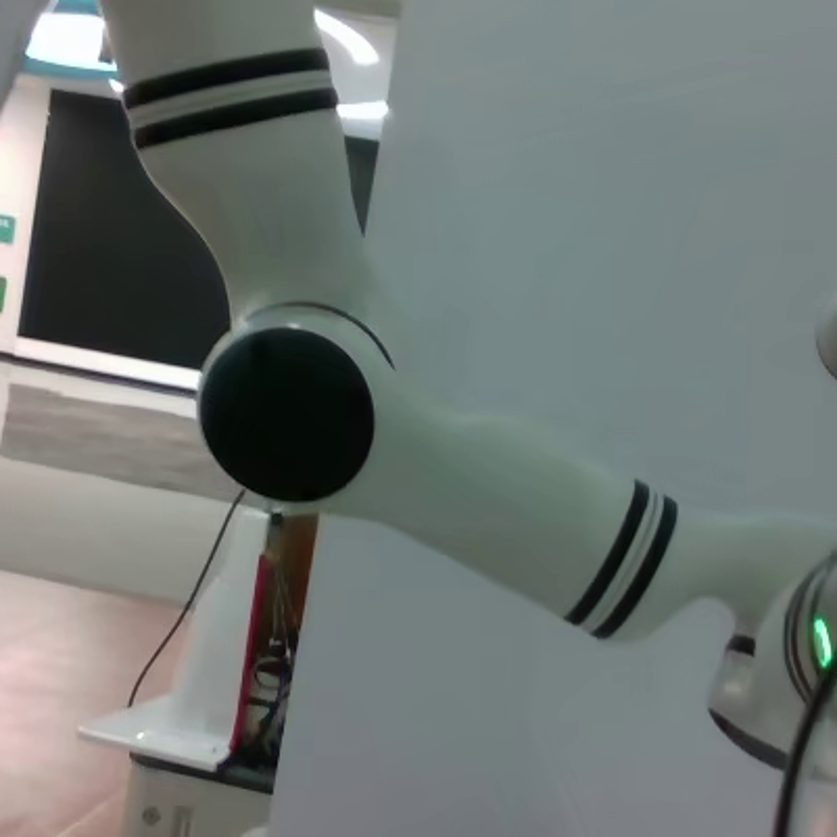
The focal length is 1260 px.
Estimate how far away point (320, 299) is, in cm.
40.6
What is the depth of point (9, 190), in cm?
349.9
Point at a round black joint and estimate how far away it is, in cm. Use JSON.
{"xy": [289, 412], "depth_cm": 38.3}
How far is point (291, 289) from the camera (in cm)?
40.2
